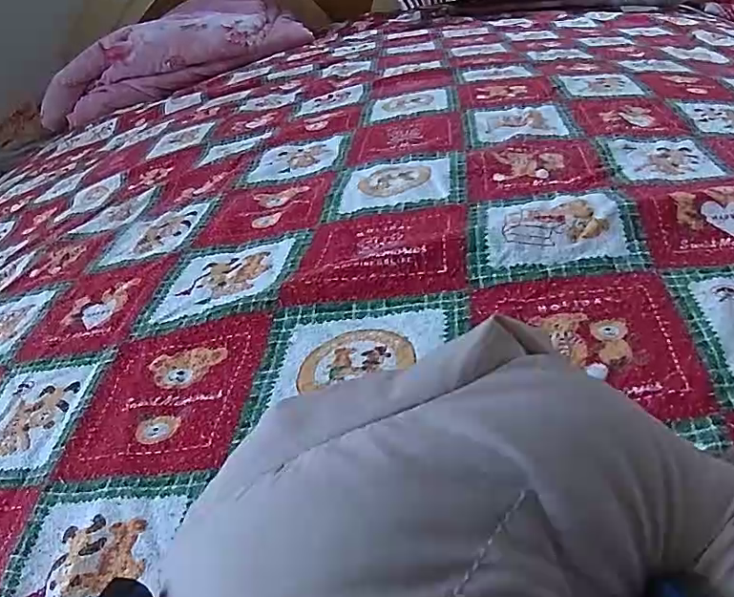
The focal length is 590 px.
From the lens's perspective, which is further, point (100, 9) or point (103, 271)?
point (100, 9)

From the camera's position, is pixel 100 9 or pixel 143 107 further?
pixel 100 9

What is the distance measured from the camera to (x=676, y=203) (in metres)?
0.28

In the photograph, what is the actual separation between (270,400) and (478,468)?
161 mm

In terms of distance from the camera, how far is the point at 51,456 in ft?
0.79

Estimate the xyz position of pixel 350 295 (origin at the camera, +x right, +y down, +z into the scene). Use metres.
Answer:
(-0.008, -0.001, 0.283)

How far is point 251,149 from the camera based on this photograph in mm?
539

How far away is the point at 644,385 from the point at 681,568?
11.7cm

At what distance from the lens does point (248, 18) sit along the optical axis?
1080mm

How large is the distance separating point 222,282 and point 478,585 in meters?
0.28

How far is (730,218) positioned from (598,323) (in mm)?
120

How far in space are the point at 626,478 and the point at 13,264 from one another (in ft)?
1.78

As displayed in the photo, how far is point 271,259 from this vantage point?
1.119 ft

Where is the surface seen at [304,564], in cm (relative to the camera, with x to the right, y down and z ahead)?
(-1.0, 3.9, 8.1)

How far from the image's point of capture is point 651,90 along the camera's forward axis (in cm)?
48.7

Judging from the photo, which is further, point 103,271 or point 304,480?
point 103,271

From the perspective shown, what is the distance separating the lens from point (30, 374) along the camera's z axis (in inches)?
11.86

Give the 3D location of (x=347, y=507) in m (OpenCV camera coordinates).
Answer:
(-0.003, 0.031, 0.085)

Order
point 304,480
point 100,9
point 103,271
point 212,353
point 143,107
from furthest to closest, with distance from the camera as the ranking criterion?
point 100,9 > point 143,107 > point 103,271 > point 212,353 > point 304,480

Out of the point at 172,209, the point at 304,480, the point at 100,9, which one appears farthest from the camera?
the point at 100,9

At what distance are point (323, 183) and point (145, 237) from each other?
13.9 cm

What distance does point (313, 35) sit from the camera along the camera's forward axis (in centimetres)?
125.6

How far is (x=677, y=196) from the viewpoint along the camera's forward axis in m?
0.28
